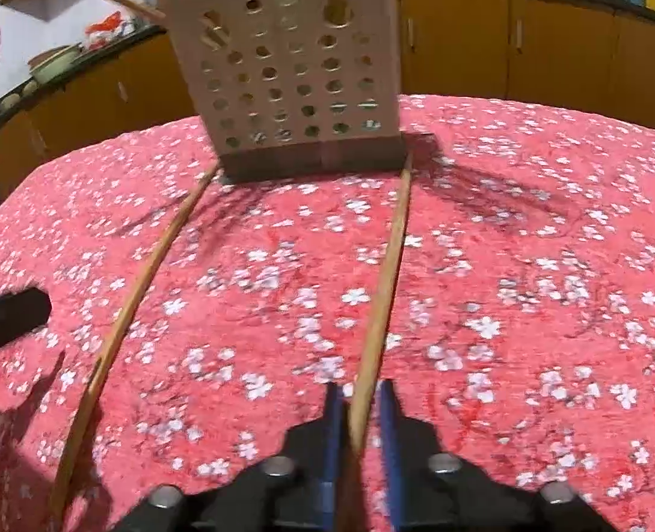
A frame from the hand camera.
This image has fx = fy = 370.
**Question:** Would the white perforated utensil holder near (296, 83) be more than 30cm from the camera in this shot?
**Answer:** No

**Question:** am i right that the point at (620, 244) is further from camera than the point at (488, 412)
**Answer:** Yes

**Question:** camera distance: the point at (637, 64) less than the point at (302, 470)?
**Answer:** No

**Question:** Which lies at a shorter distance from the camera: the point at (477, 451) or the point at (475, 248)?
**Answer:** The point at (477, 451)

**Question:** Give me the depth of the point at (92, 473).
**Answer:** 12cm

